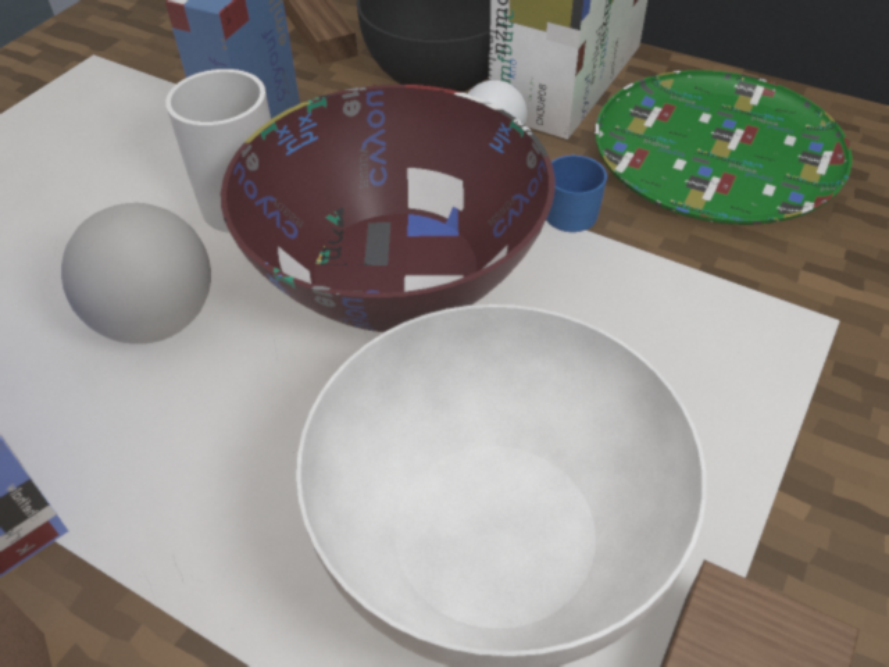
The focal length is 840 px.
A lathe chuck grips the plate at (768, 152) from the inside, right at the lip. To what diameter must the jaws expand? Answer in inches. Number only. 5.7
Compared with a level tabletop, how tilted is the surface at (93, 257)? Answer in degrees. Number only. 36
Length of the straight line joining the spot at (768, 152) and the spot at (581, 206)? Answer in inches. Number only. 5.5
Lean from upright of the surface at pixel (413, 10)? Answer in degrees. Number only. 24
